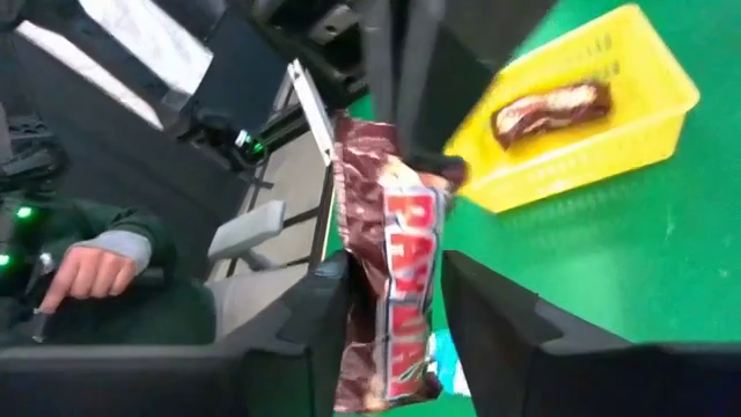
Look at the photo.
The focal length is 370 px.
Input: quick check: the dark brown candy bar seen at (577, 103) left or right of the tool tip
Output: right
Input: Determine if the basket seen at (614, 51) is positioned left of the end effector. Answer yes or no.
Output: No
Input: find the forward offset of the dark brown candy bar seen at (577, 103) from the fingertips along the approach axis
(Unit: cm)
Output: 19.8
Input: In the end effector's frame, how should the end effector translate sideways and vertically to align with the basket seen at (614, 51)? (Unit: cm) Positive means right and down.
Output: (17.7, -6.8)
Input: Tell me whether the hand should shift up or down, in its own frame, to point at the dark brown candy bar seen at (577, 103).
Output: up
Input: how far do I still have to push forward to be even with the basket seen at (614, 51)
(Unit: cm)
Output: 21.0
